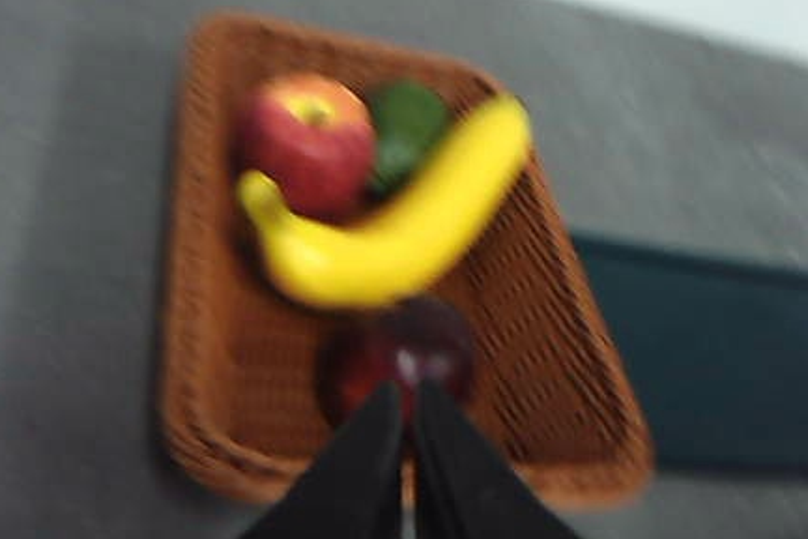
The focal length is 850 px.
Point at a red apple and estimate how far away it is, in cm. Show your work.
Location: (305, 130)
Endpoints: (240, 126), (373, 160)
Size in the image = √((373 - 240)² + (160 - 126)²) = 137 px
True size ≈ 6.5 cm
Depth = focal length × true size / size in the image = 850 × 6.5 / 137 = 40.3 cm
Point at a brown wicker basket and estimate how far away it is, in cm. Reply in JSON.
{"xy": [242, 420], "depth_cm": 34.8}
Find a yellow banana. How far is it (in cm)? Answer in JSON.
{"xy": [380, 261], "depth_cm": 38.4}
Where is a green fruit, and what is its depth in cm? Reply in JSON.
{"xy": [408, 115], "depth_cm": 45.2}
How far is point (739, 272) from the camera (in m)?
0.57
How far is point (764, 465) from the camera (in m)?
0.45
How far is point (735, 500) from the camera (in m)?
0.43
